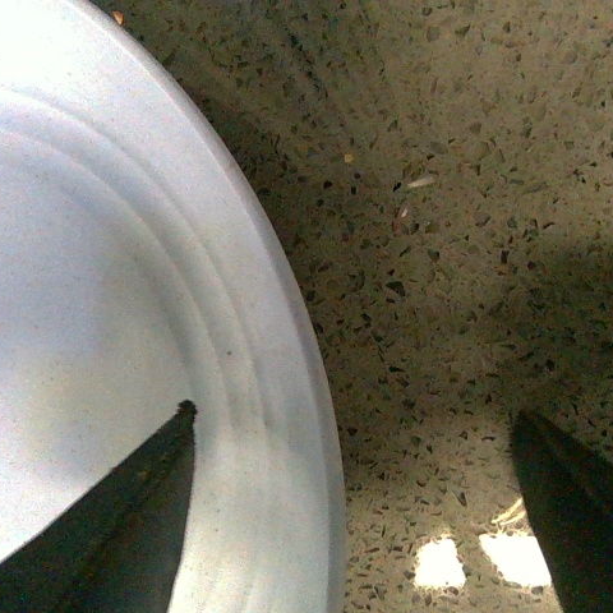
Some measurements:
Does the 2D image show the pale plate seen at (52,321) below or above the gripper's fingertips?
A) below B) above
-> B
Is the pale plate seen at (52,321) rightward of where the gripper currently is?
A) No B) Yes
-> A
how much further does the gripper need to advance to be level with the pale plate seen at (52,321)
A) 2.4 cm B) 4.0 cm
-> A
